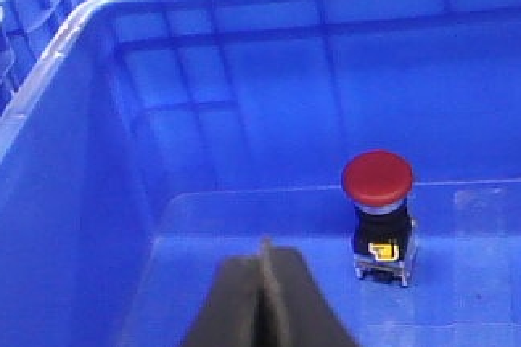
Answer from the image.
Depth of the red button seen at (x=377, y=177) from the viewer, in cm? The red button seen at (x=377, y=177) lies at roughly 42.9 centimetres from the camera.
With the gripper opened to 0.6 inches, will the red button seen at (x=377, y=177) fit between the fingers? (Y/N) N
